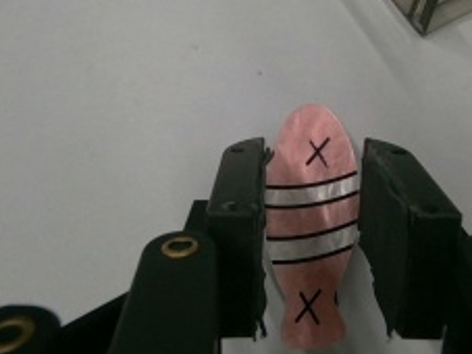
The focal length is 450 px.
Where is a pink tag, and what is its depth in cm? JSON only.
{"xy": [312, 178], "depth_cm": 9.3}
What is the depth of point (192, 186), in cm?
12.5
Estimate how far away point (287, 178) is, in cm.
9.4
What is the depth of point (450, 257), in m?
0.068
